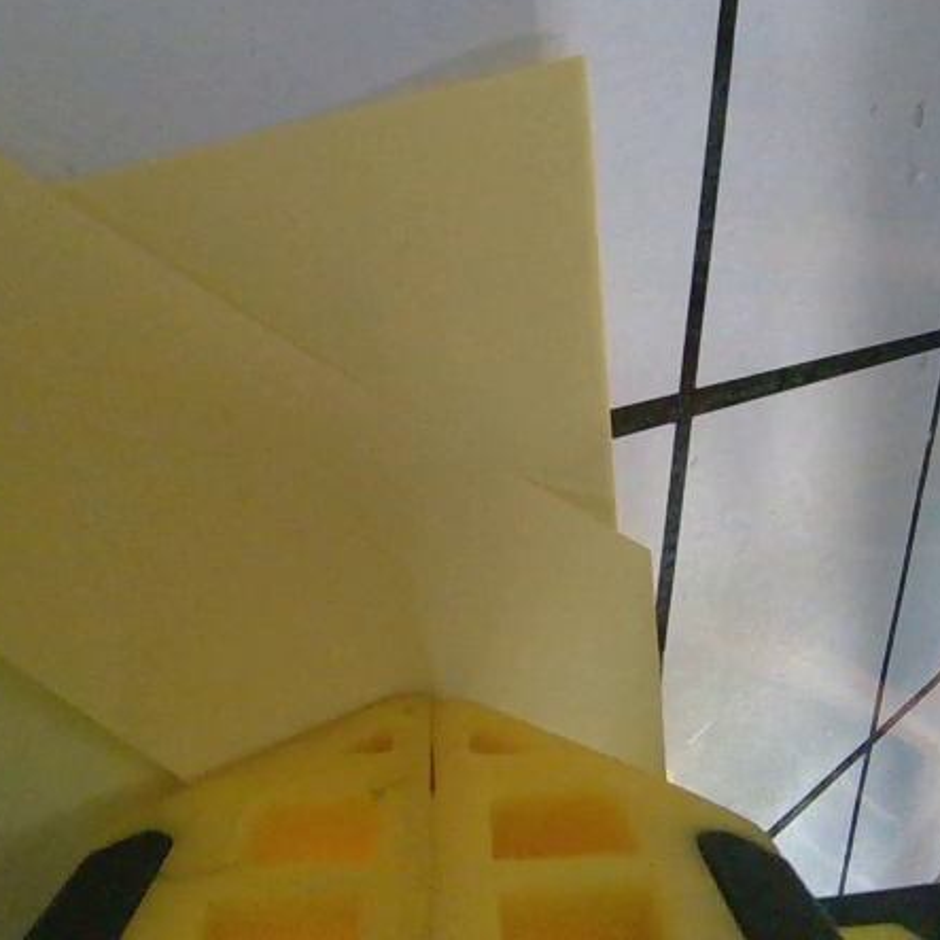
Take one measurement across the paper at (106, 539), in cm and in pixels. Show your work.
Actual span ≈ 3.1 cm
Opposite edges: (27, 671), (241, 315)
Apparent span = √((241 - 27)² + (671 - 315)²) = 415 px
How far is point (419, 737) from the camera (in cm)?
8.1
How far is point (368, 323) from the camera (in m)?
0.08
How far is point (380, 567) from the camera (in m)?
0.08
